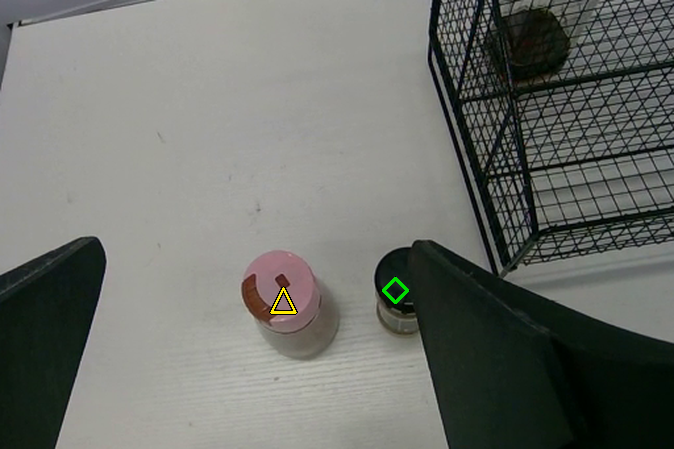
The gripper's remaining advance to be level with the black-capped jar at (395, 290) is 6.8 cm.
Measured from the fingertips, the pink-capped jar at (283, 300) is 17.4 cm away.
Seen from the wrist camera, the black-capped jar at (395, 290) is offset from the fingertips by 7.7 cm to the right.
